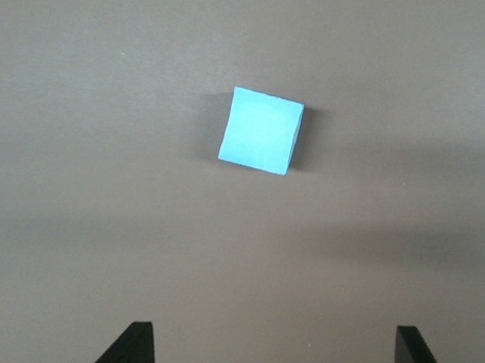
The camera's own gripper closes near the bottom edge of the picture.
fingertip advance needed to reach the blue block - 17.8 centimeters
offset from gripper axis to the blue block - Left 2.2 centimeters, then up 9.6 centimeters
